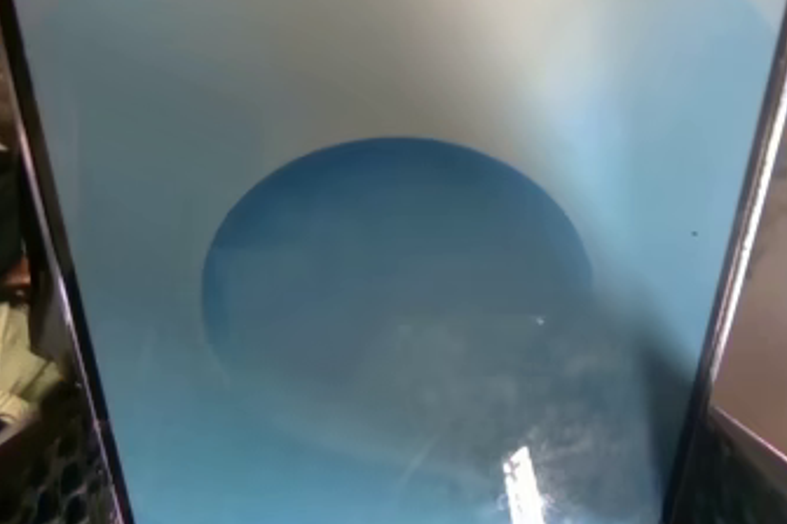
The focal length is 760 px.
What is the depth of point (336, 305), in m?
0.079
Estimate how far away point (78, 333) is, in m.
0.082
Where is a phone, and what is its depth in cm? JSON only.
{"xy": [404, 57], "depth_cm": 6.8}
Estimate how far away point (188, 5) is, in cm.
6.6
